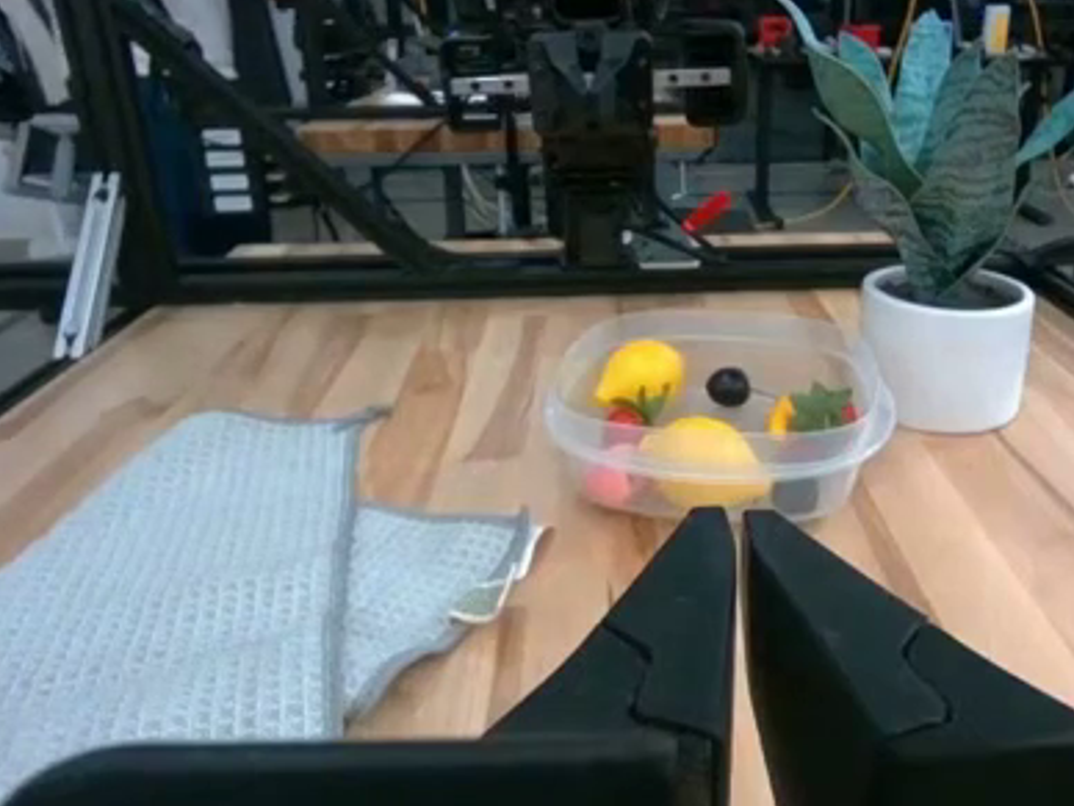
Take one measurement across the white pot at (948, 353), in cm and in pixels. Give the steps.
Real size ≈ 8.5 cm
Edge pixels: (872, 346), (1027, 355)
Size in the image = √((1027 - 872)² + (355 - 346)²) = 155 px
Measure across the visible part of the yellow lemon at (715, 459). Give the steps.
Real size ≈ 4.4 cm
Edge pixels: (659, 488), (749, 443)
Size in the image = √((749 - 659)² + (488 - 443)²) = 101 px
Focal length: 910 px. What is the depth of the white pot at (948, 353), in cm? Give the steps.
Depth = focal length · real size / size in the image = 910 · 8.5 / 155 = 49.9 cm
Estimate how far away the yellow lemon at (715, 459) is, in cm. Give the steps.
Depth = focal length · real size / size in the image = 910 · 4.4 / 101 = 39.6 cm
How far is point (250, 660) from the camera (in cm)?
32.2
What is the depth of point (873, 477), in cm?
46.1
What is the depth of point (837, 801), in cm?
7.4
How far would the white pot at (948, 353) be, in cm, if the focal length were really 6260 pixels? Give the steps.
Depth = focal length · real size / size in the image = 6260 · 8.5 / 155 = 343.3 cm
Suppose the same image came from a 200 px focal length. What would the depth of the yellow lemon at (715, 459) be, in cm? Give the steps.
Depth = focal length · real size / size in the image = 200 · 4.4 / 101 = 8.7 cm
